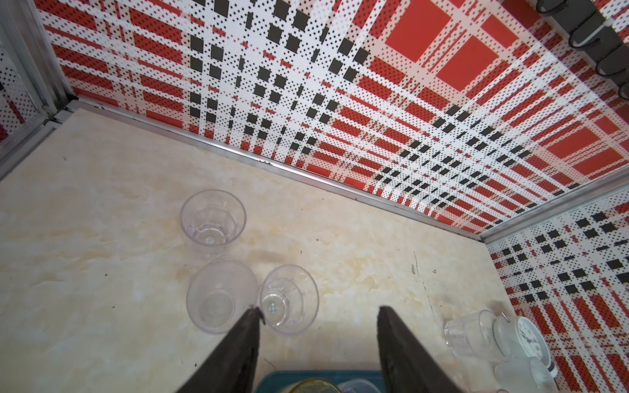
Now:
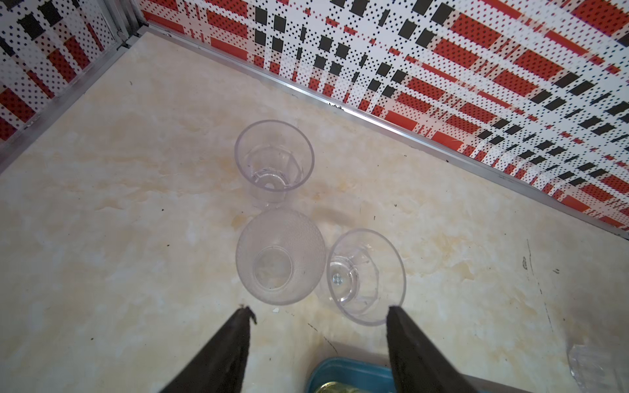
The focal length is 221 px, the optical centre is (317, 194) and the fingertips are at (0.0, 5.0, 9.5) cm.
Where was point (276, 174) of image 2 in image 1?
[215, 228]
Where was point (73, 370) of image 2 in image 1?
out of view
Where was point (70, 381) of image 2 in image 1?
out of view
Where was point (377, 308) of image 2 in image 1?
[301, 323]
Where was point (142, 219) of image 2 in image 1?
[85, 287]
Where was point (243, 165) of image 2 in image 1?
[186, 226]
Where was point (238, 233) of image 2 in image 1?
[183, 284]
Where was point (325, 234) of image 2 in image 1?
[260, 273]
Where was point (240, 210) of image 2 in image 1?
[183, 264]
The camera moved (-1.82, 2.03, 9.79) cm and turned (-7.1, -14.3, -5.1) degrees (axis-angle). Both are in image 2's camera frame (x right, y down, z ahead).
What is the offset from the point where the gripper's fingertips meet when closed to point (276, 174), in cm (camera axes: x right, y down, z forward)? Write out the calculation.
Same point in image 1: (215, 228)
Lens distortion: small, but non-square pixels can throw off triangulation
Depth by eye ≈ 31.9 cm
Right of the camera ≈ -5.9 cm
Down from the camera ≈ -2.6 cm
Offset = (right, down, depth) - fingertips = (-5.9, -2.6, 31.9) - (0.0, 5.0, 9.5) = (-5.9, -7.6, 22.4) cm
Would closing now pinch that exact spot? no
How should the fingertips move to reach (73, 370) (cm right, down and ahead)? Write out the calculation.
Same point in image 1: out of view, so can't triangulate
Depth by eye ≈ 19.8 cm
Right of the camera ≈ -21.9 cm
Down from the camera ≈ 14.8 cm
Offset = (right, down, depth) - fingertips = (-21.9, 14.8, 19.8) - (0.0, 5.0, 9.5) = (-21.9, 9.8, 10.3) cm
Would closing now pinch that exact spot? no
